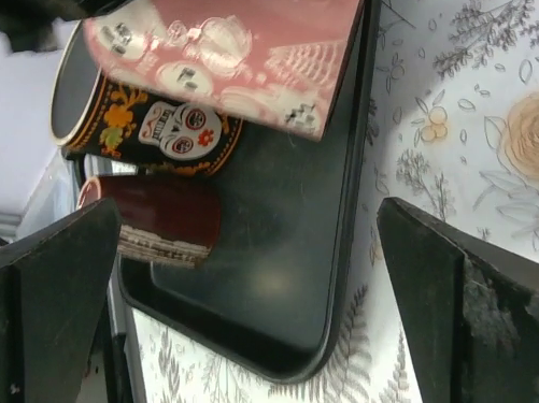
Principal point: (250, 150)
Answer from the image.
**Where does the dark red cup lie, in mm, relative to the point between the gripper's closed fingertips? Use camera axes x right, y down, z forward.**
[-59, 26, 167]

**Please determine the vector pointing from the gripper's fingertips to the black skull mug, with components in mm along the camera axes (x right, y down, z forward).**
[-61, -34, 158]

